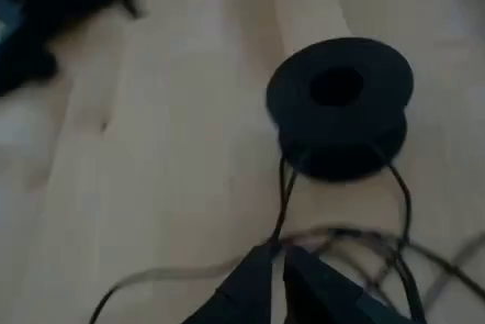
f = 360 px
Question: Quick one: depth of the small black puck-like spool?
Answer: Looking through the camera, the small black puck-like spool is about 17.3 centimeters away.

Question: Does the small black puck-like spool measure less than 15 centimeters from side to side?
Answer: Yes.

